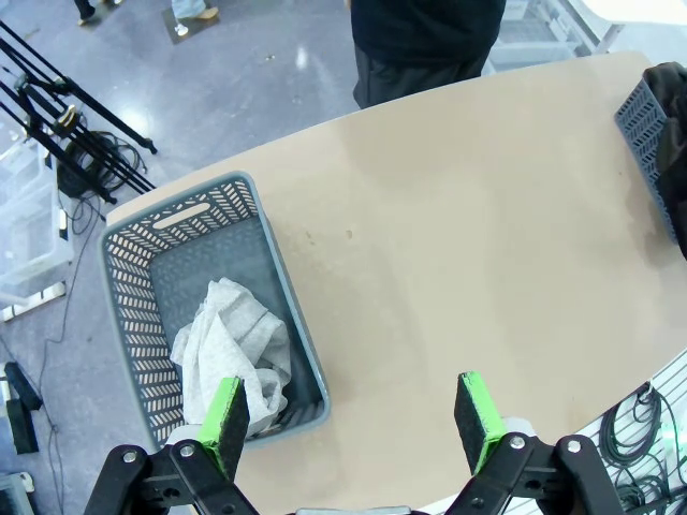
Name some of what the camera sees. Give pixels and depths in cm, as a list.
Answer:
- grey garment [231, 350]: 38.0 cm

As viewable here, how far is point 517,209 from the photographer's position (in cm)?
54.7

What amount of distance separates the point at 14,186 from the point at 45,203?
34.5 centimetres

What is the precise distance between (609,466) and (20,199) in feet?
8.230

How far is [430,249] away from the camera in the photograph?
0.541m

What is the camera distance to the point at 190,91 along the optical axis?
1664mm

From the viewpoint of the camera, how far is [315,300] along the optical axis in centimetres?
53.3

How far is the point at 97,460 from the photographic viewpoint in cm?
131.1

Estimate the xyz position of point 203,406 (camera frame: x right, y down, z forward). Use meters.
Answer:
(-0.153, 0.164, 0.390)

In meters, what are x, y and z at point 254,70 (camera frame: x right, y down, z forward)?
(-0.412, -0.893, 1.665)

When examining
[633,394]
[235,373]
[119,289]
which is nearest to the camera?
[235,373]

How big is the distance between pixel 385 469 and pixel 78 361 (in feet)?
5.098

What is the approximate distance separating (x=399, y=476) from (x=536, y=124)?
59.6 centimetres

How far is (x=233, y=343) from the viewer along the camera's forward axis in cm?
38.3

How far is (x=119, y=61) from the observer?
1.771 metres

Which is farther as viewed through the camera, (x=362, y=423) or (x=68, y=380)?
(x=68, y=380)

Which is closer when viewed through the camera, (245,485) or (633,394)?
(245,485)

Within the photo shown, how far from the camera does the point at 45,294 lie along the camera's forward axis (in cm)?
143.7
